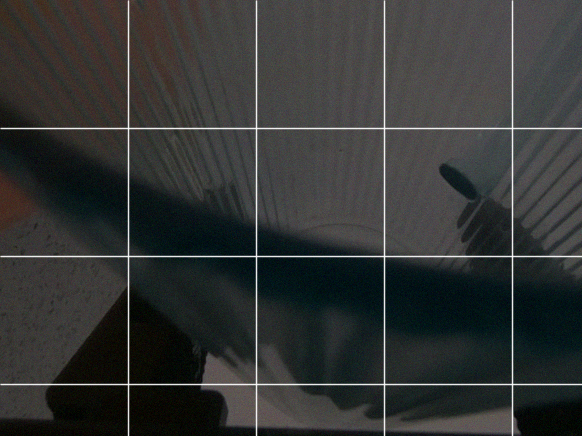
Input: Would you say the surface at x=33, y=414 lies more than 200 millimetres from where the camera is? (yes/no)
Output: yes
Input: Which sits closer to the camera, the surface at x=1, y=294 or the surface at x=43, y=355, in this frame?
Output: surface at x=1, y=294
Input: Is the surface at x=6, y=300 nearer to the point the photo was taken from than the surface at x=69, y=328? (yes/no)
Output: yes
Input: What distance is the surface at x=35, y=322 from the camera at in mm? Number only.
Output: 226
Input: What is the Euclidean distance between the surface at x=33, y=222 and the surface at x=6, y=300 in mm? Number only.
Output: 40
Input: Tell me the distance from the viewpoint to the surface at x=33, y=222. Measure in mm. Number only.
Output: 200
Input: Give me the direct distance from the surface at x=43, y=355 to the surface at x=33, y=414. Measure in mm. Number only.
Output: 44
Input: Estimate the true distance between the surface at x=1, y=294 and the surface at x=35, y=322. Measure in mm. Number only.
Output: 39
